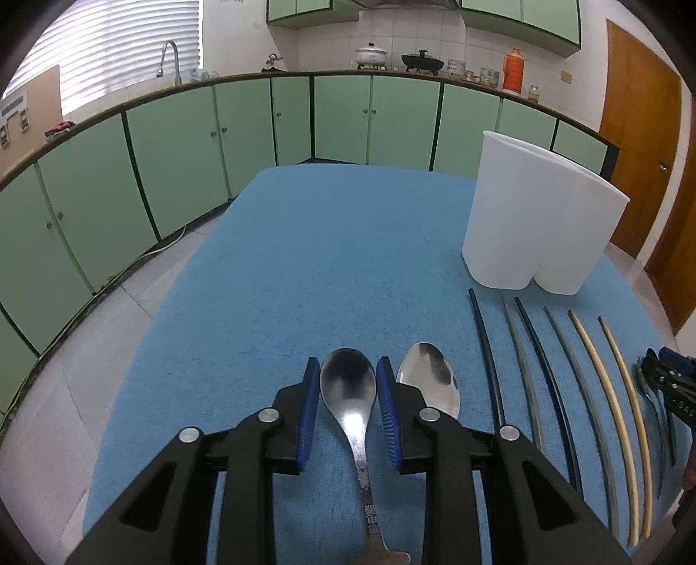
Input: Determine the distance from the surface at 292,206 to the surface at 415,476. Give it in millimetres.
Output: 294
Input: Would you say the surface at 516,166 or the surface at 329,93 is farther from the camera?
Output: surface at 329,93
Input: At what distance from the camera does the surface at 453,334 appear? Give it in millimetres.
Output: 175
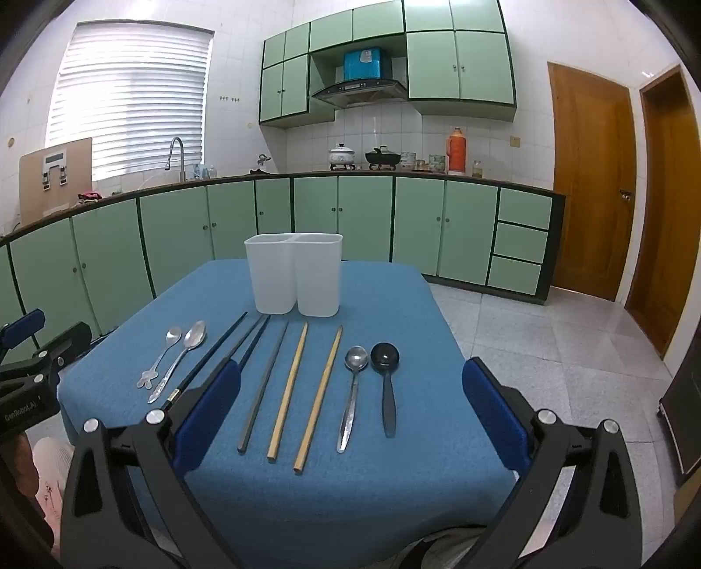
Input: Determine the distance from the surface at 242,102 to the surface at 444,85. Give it in millimetres.
Output: 1857
Input: Would you say the surface at 347,511 or the surface at 407,163 is farther from the camera?
Output: surface at 407,163
Input: At what distance from the camera does the surface at 444,85 appear? Give it in millimetres.
Output: 1421
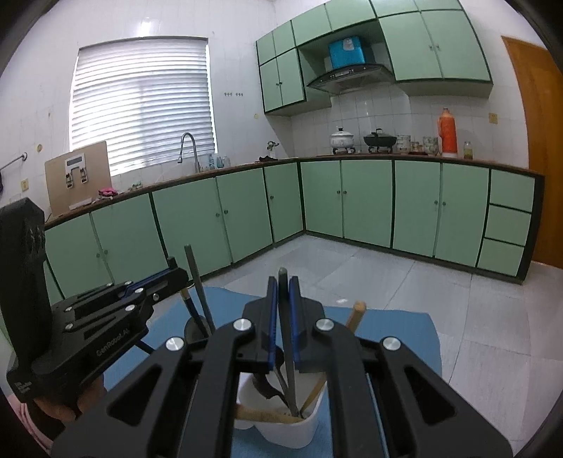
Input: Determine the distance from the surface at 435,251 to the surface at 201,240. Give it in millimetres.
Output: 1724
Input: Would you say the surface at 263,98 or the surface at 112,148 is farther from the camera?
Output: surface at 263,98
Input: At what distance from the camera does the surface at 201,240 appear? Give it in millimetres.
Output: 1489
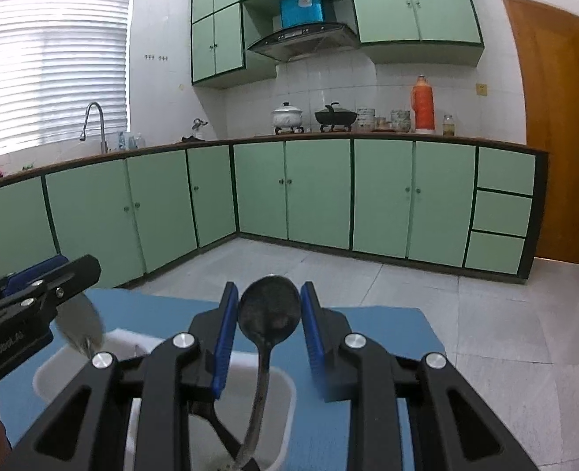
Input: Determine the distance from the surface at 166,166 to the surface at 371,91. Give it in millimetres.
Output: 1564
Input: Would you say the surface at 372,303 or the surface at 275,64 is farther from the camera?
Output: surface at 275,64
Input: At what distance from the camera does the surface at 166,166 appear? Give it in millimetres.
Output: 1485
